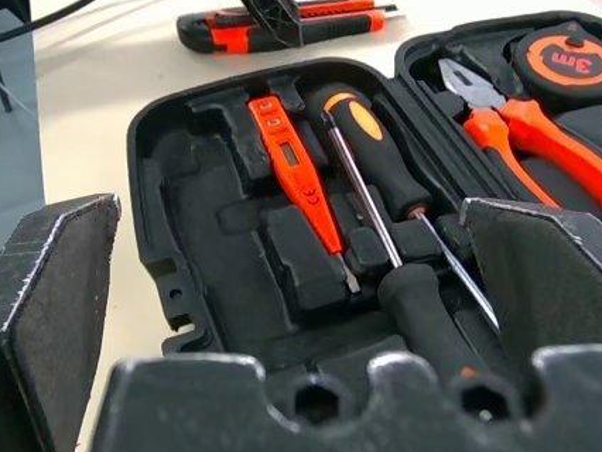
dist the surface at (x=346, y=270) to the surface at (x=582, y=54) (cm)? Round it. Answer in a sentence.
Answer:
The direct distance between the surface at (x=346, y=270) and the surface at (x=582, y=54) works out to 20 cm.
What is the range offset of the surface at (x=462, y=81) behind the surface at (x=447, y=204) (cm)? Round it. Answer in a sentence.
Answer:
Relative to the camera, the surface at (x=462, y=81) is deeper than the surface at (x=447, y=204) by 5 cm.
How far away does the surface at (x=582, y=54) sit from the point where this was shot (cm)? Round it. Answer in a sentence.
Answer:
The camera is separated from the surface at (x=582, y=54) by 31 cm.
